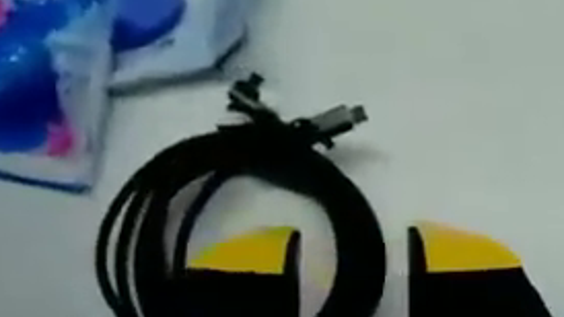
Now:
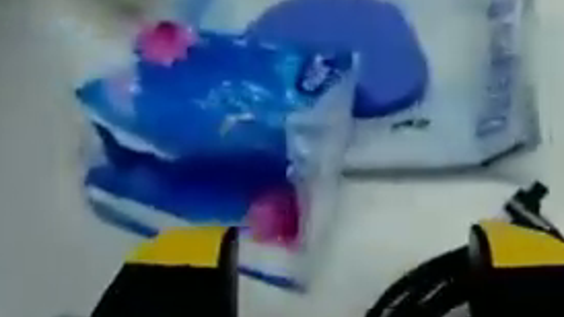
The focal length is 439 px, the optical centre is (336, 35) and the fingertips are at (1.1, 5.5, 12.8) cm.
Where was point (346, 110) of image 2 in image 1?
[102, 34]
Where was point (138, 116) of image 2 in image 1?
out of view
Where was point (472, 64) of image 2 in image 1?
out of view
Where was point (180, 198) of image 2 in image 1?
[3, 134]
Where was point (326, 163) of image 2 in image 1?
[92, 83]
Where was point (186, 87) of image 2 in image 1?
[5, 46]
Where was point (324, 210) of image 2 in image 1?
[93, 122]
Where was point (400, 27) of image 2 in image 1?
out of view
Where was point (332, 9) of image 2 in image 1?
out of view
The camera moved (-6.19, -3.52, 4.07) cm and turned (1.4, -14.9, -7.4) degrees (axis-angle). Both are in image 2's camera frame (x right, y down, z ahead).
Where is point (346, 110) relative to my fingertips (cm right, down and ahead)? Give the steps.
Match in image 1: (102, 34)
Lens distortion: too large to triangulate
Estimated depth ≈ 16.7 cm
Right of the camera = (x - centre x) × depth / focal length = (346 - 336) × 16.7 / 439 = 0.4 cm
Down from the camera = (y - centre y) × depth / focal length = (110 - 35) × 16.7 / 439 = 2.9 cm
From the fingertips = (right, down, depth) - fingertips = (0.4, 2.9, 16.7) - (1.1, 5.5, 12.8) = (-0.7, -2.6, 3.9) cm
Between the fingers? no
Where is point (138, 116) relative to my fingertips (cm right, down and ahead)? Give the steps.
Match in image 1: out of view, so can't triangulate
Estimated depth ≈ 19.0 cm
Right of the camera ≈ -9.4 cm
Down from the camera ≈ 3.9 cm
From the fingertips = (right, down, depth) - fingertips = (-9.4, 3.9, 19.0) - (1.1, 5.5, 12.8) = (-10.5, -1.6, 6.2) cm
Between the fingers? no
